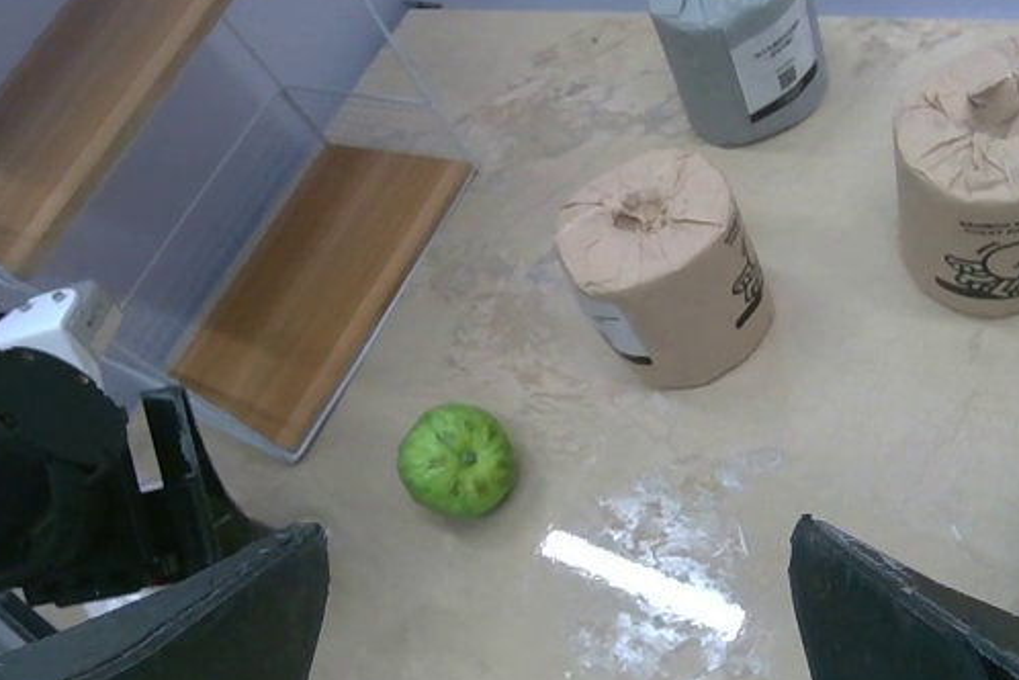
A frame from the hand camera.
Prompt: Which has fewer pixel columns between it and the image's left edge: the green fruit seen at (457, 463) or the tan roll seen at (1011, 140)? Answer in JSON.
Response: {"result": "the green fruit"}

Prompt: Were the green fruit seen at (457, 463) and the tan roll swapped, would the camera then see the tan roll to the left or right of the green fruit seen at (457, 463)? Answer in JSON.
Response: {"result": "left"}

